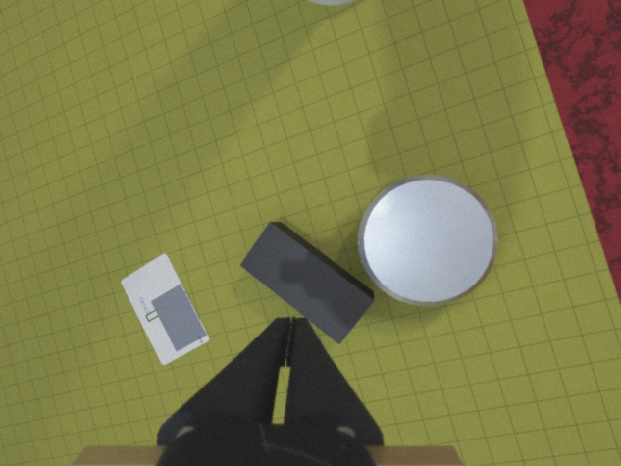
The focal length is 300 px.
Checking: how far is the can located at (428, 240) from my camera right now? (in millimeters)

approximately 190mm

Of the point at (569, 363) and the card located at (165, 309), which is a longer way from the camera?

the card located at (165, 309)

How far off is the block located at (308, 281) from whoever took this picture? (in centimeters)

approximately 21.3cm

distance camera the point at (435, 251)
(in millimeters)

approximately 189mm

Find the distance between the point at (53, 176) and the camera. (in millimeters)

approximately 288mm

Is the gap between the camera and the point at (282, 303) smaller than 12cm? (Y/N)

N

